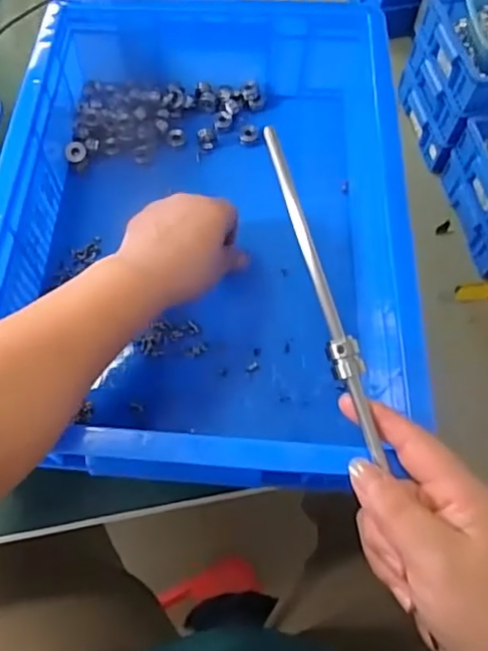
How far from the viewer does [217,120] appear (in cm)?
57.1

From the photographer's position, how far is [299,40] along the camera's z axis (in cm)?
53.1

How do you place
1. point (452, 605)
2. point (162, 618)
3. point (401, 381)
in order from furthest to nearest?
point (162, 618)
point (401, 381)
point (452, 605)

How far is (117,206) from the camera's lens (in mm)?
533

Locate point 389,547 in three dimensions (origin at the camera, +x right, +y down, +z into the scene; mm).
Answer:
(74, 113, 333)

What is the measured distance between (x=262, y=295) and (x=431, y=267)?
3.518 ft

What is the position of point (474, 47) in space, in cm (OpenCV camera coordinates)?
(52.2, -64.2, 133.4)

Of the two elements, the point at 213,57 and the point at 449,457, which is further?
the point at 213,57

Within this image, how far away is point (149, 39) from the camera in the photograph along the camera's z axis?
0.538 metres

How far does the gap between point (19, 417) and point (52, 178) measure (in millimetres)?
268

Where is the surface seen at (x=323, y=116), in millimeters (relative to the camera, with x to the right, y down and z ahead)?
(79, -215, 584)

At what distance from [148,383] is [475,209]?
1.145 meters

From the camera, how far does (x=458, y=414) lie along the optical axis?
1.378 meters

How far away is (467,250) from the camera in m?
1.448

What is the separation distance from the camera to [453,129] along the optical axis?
141.1 cm

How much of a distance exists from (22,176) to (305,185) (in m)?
0.263

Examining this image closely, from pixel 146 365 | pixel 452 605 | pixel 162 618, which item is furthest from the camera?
pixel 162 618

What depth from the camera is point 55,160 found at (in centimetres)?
51.7

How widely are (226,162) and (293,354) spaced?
0.202 m

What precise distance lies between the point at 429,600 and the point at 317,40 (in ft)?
1.505

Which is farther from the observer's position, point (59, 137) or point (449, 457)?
point (59, 137)

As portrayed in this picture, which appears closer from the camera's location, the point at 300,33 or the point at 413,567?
the point at 413,567

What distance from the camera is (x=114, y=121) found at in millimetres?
545
